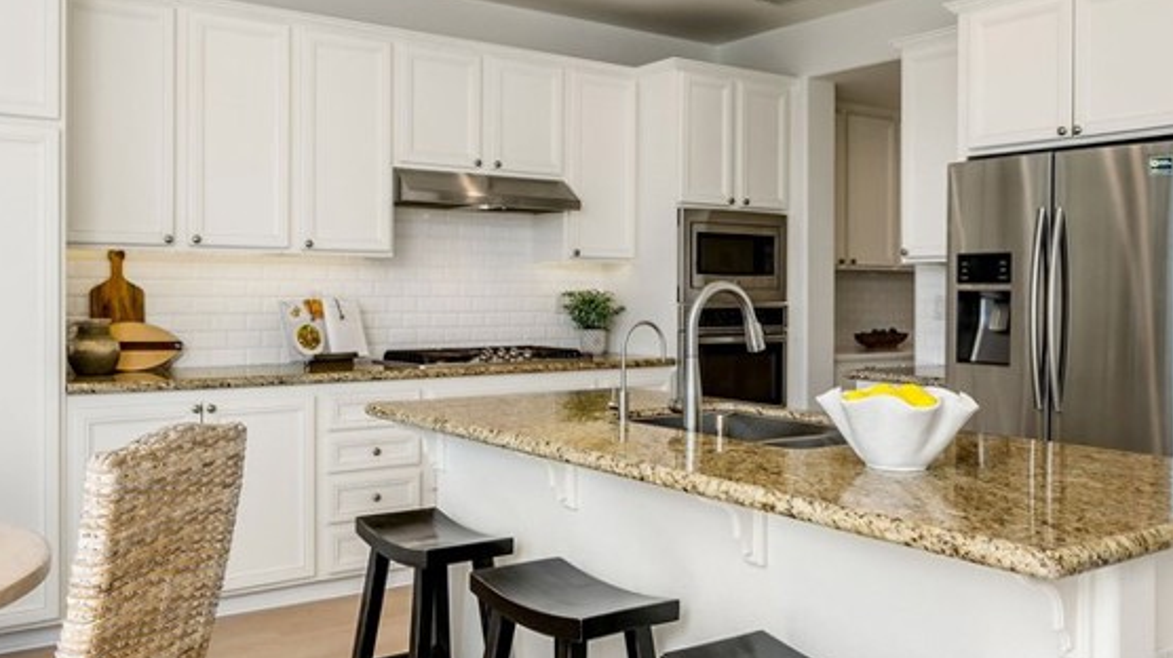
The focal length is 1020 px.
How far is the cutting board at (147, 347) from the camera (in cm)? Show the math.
Edges: (118, 347), (183, 347)
Actual size ≈ 26.1 cm
Apparent size = 183 − 118 = 65 px
Distance from the camera = focal length × actual size ÷ apparent size = 1020 × 26.1 ÷ 65 = 409.6 cm
